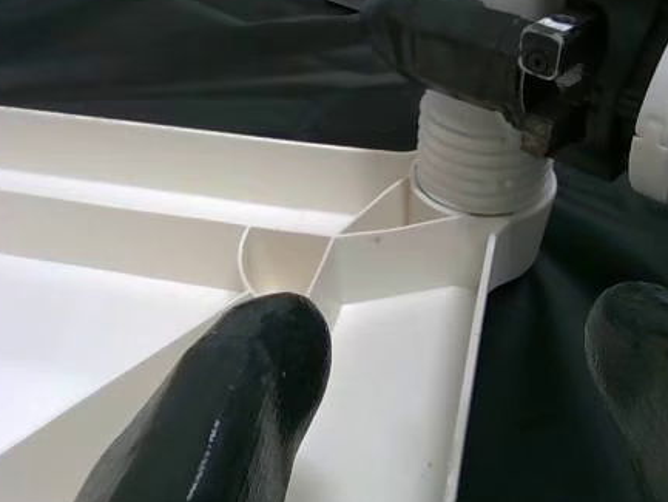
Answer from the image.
Kindly provide the distance between point (226, 144) and point (648, 464). [cm] Answer: 20.9
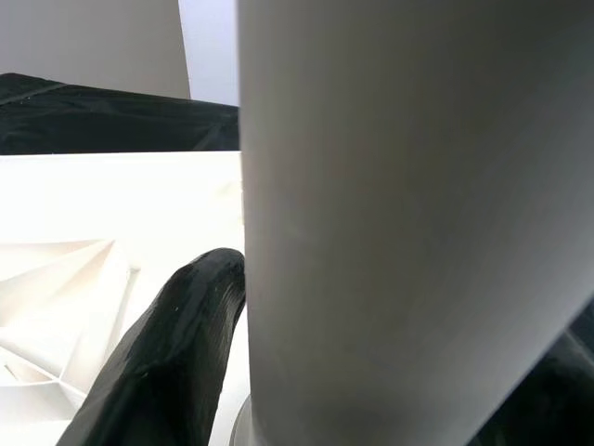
Kindly provide the distance between point (215, 333) and point (534, 266). [cm] Answer: 5.4
